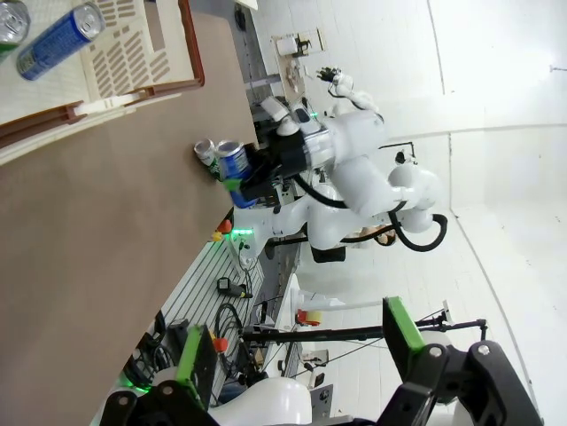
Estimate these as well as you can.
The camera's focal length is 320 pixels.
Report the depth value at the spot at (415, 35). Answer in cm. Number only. 278.2
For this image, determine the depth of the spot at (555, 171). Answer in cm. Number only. 283.7
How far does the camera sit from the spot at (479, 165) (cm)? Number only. 325.0
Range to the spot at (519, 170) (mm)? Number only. 3066
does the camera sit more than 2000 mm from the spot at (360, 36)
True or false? true
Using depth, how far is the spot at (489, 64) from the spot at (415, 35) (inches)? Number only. 35.0
